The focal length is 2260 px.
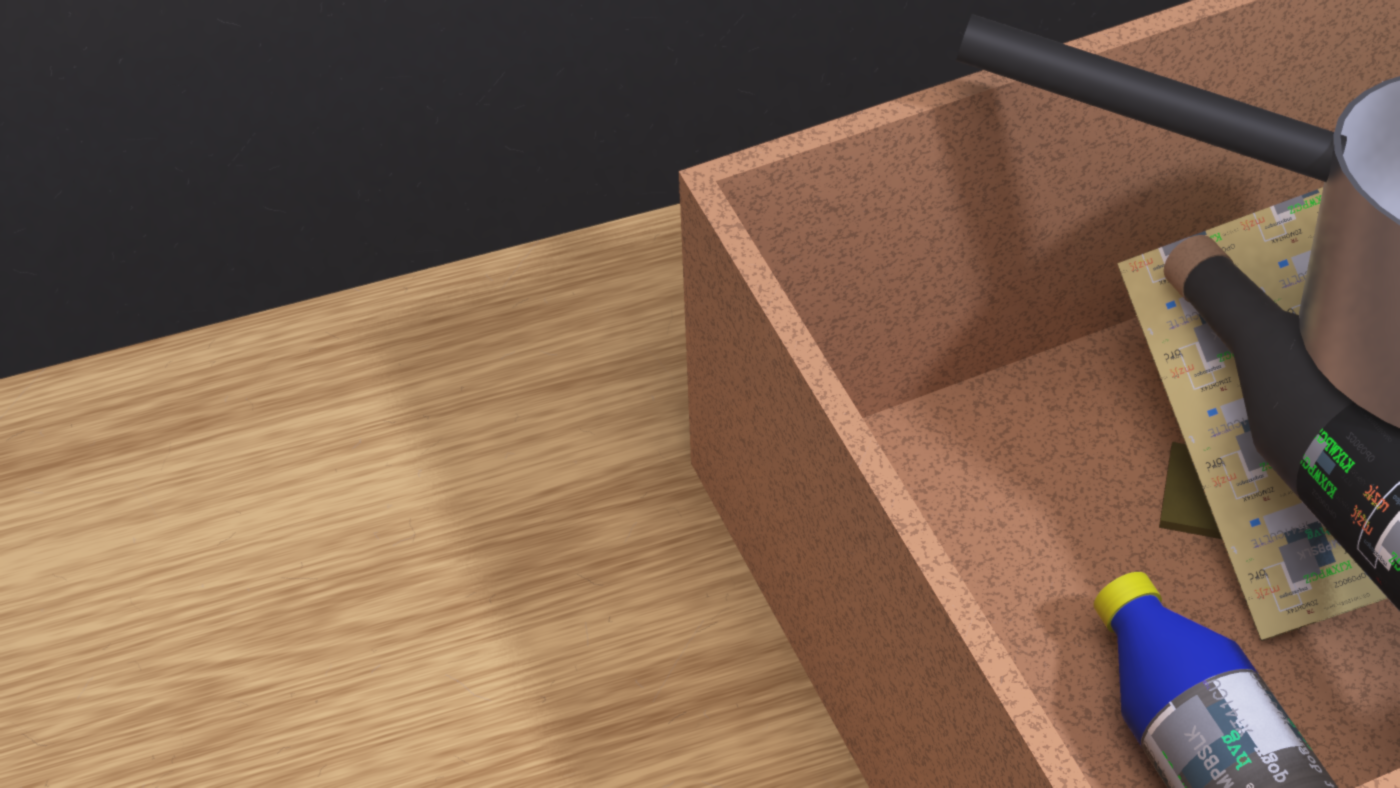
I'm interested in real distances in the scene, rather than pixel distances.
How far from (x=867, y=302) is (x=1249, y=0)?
0.234m

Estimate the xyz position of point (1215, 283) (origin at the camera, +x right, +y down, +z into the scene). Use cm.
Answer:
(25.0, -5.4, 110.0)

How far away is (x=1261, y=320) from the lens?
3.513ft

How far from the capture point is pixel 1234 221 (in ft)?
3.757

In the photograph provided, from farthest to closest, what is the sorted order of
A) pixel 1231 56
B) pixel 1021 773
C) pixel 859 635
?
1. pixel 1231 56
2. pixel 859 635
3. pixel 1021 773

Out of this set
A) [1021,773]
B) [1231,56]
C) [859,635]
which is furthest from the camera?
[1231,56]

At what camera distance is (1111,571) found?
114.1cm

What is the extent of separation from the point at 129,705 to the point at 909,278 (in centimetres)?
43.8

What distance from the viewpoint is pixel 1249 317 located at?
1.078 metres

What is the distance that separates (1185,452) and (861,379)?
0.173 m

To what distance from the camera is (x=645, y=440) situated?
1.203 m

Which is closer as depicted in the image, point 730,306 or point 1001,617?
point 730,306

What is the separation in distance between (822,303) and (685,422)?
130mm

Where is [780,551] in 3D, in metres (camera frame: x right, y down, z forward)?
(0.038, 0.075, 1.079)

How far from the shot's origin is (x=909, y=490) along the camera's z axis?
3.855ft

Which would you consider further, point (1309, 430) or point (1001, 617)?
point (1001, 617)

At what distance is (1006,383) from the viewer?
3.995ft

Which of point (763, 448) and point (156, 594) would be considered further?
point (156, 594)

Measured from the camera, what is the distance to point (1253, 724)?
1012 mm

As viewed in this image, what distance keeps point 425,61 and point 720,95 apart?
21.5cm

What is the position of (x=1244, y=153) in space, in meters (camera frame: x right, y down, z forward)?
(0.239, -0.106, 0.994)

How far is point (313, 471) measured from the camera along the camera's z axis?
1.195 m

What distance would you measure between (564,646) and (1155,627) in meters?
0.288
